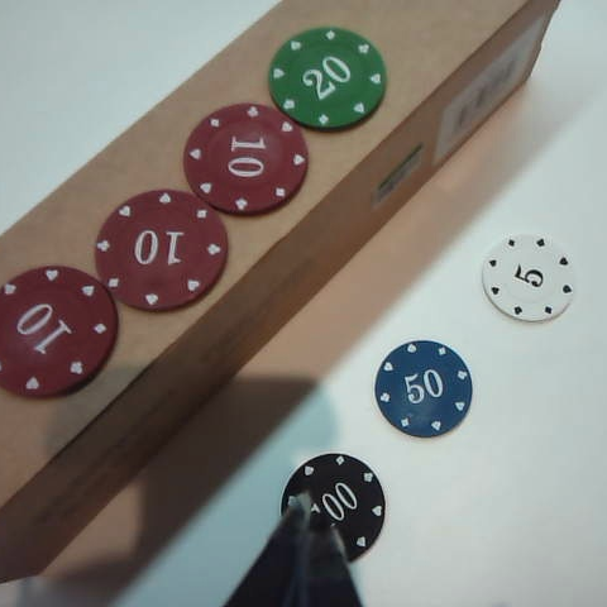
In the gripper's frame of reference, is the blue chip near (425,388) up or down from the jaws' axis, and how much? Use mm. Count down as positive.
60
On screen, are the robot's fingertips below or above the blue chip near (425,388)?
Below.
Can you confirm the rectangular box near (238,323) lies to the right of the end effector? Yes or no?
No.
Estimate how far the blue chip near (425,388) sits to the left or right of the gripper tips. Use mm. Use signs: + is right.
34
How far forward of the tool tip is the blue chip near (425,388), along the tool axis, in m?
0.118
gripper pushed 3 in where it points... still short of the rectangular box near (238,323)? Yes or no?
Yes.
